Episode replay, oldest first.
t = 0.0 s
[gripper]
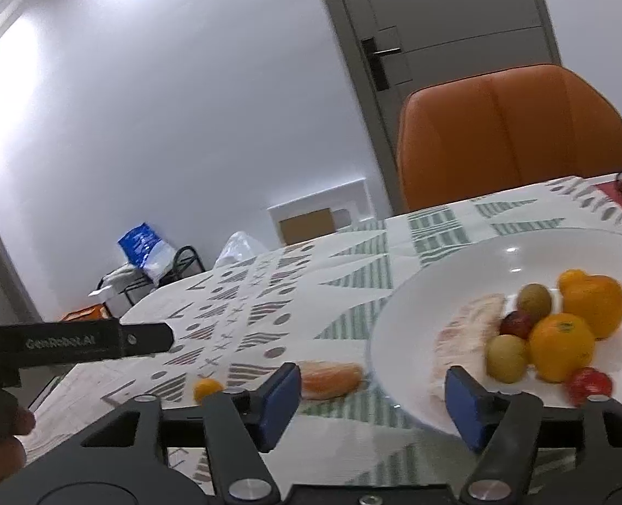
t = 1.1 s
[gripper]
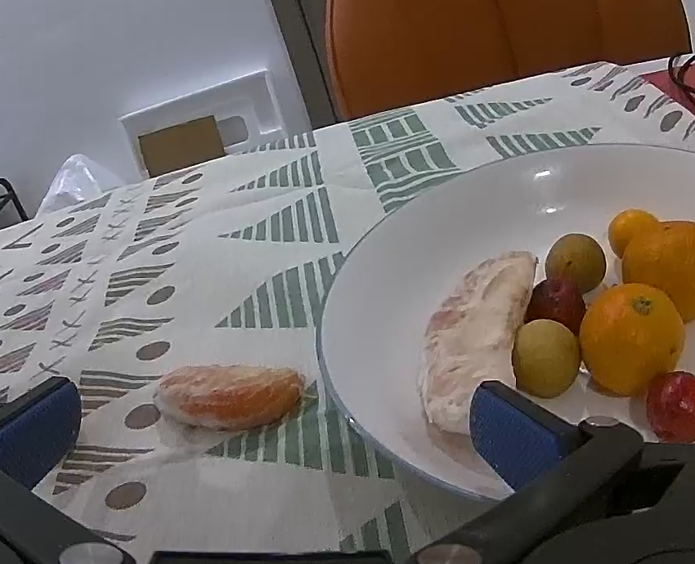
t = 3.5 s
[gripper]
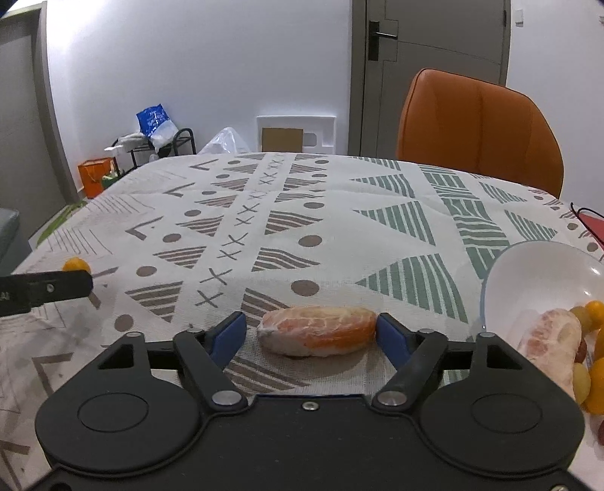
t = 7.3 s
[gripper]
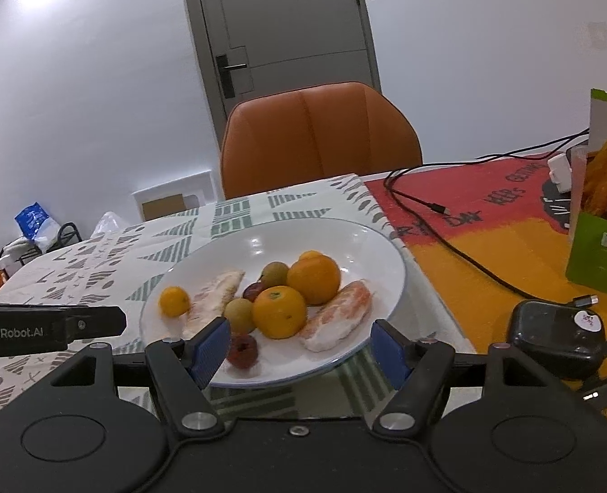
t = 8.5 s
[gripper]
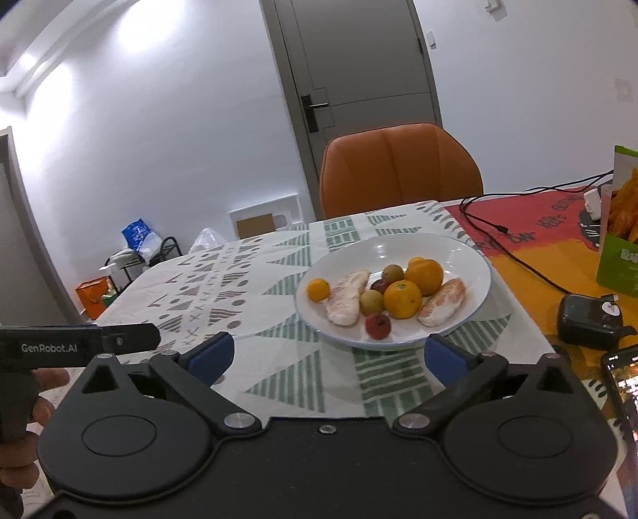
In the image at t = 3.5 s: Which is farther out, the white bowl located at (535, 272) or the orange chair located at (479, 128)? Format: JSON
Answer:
{"value": "orange chair"}
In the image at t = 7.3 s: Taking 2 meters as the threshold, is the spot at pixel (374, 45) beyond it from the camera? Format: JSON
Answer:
{"value": false}
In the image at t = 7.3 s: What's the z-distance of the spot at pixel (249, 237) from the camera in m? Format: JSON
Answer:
{"value_m": 0.333}
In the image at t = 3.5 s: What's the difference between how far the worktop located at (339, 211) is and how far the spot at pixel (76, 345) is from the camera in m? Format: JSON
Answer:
{"value_m": 0.117}
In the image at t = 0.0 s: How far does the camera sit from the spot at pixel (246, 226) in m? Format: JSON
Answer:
{"value_m": 1.941}
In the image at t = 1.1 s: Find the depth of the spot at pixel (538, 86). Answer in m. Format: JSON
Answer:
{"value_m": 0.468}
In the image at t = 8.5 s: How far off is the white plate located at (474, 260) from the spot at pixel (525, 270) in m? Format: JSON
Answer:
{"value_m": 0.091}
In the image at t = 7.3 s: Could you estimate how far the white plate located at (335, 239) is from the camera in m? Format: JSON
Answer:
{"value_m": 0.308}
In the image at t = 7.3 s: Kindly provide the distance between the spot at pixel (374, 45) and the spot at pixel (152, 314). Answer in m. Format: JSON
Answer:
{"value_m": 1.721}
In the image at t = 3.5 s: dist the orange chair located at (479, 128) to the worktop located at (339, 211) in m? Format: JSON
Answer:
{"value_m": 0.539}
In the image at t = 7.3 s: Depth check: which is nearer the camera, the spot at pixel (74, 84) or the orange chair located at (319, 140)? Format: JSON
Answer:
{"value": "orange chair located at (319, 140)"}
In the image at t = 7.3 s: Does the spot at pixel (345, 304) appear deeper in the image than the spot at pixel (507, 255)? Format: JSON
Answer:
{"value": false}
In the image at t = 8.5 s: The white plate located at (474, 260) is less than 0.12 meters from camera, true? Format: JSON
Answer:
{"value": false}
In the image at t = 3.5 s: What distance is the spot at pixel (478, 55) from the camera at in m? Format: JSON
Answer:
{"value_m": 1.045}
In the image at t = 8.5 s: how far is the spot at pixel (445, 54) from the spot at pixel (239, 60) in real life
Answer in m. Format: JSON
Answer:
{"value_m": 1.169}
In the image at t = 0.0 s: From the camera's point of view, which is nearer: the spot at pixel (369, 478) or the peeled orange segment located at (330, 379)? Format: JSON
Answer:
{"value": "spot at pixel (369, 478)"}
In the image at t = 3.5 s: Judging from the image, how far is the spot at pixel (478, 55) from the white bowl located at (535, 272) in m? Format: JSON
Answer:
{"value_m": 1.569}
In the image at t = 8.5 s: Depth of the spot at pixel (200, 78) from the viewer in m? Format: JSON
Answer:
{"value_m": 1.452}
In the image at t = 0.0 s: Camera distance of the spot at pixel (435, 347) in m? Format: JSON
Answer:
{"value_m": 0.233}
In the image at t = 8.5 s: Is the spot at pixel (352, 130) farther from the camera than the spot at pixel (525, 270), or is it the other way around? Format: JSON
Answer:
{"value": "spot at pixel (352, 130)"}
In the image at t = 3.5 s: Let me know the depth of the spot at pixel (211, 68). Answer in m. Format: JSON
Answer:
{"value_m": 1.354}
